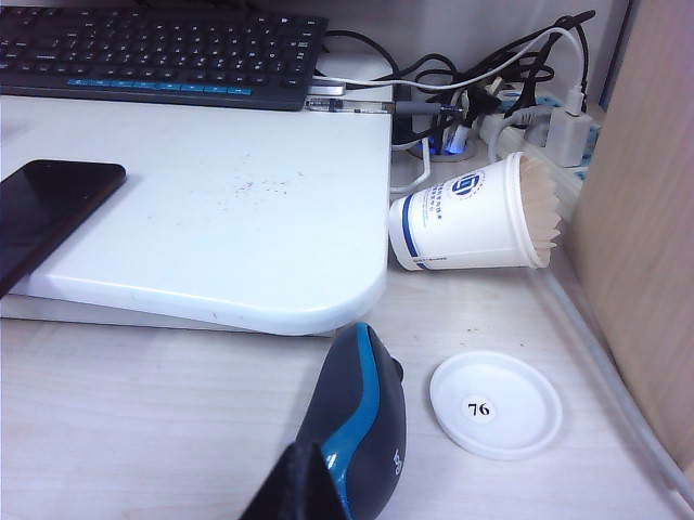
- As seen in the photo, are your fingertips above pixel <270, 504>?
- yes
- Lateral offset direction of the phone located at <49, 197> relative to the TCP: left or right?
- left
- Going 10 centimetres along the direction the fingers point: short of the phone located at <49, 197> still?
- yes
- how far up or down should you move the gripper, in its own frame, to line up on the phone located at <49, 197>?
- down by 5.1 centimetres
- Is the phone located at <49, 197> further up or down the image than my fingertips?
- up
